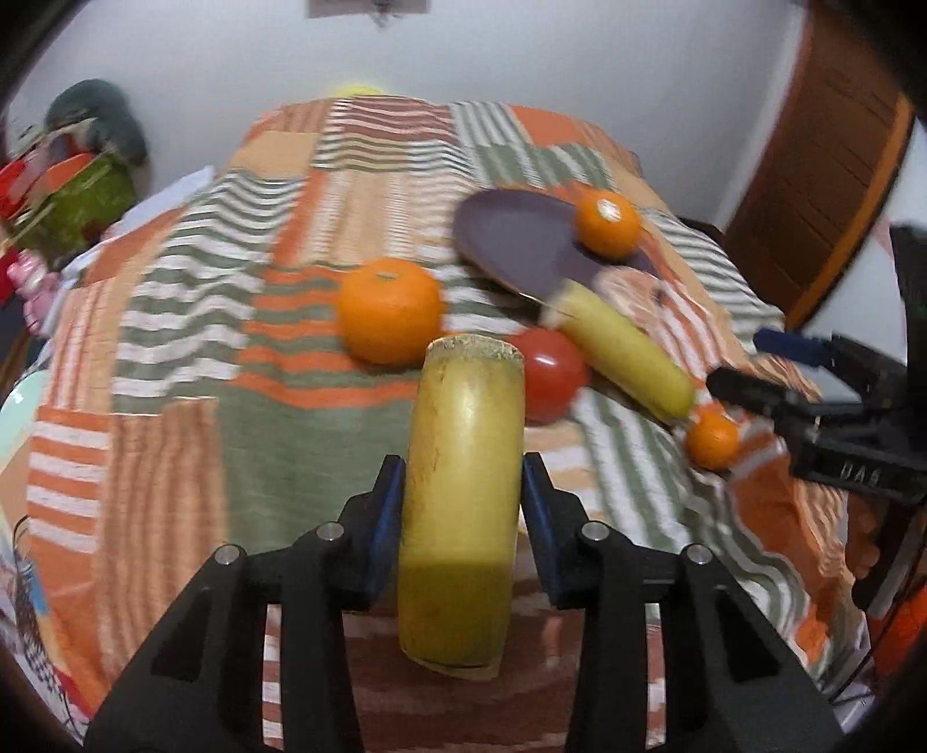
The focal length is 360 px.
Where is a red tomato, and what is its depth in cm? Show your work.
Pixel: (555, 367)
Edge pixels: (542, 328), (562, 418)
Size in pixels = √((562 − 542)² + (418 − 328)²) = 92 px
Real size ≈ 4.7 cm
Distance = focal length × real size ÷ size in pixels = 360 × 4.7 ÷ 92 = 18.4 cm
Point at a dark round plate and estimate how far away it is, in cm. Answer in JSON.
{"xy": [519, 236], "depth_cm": 29.7}
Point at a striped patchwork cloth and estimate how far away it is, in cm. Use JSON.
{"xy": [207, 411], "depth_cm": 14.4}
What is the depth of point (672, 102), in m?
1.081
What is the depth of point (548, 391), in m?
0.172
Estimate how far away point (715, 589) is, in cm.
5.1
